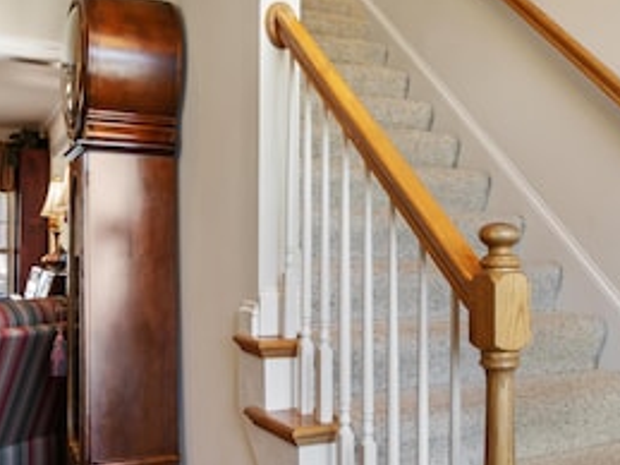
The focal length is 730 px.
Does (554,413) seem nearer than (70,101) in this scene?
Yes

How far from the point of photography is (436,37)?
3.54m

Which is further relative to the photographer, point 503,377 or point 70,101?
point 70,101

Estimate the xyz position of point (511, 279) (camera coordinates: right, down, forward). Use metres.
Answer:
(0.32, 0.07, 1.12)

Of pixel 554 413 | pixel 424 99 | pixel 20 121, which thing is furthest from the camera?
pixel 20 121

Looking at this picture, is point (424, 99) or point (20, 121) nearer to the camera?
point (424, 99)

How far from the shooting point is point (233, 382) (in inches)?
92.2

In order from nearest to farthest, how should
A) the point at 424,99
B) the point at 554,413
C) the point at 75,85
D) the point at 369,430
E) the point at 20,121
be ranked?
the point at 369,430
the point at 554,413
the point at 75,85
the point at 424,99
the point at 20,121

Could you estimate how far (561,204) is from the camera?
8.88ft

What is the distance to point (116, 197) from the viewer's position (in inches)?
114

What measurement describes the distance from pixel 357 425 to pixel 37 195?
25.0 feet

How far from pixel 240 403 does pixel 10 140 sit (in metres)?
7.55

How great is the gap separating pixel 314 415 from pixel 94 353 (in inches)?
48.8

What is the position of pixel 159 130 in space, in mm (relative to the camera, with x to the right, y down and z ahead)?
(-536, -376, 2945)

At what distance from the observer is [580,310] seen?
2568 mm

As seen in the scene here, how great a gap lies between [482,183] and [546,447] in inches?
50.0

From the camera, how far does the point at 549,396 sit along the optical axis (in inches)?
83.8

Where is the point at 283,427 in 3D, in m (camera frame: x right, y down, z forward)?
(-0.05, 0.47, 1.79)

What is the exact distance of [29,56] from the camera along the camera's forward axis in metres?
3.86

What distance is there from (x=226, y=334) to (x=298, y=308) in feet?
1.63

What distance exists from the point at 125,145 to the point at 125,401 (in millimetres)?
940

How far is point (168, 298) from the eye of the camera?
115 inches

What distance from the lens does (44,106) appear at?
777 cm
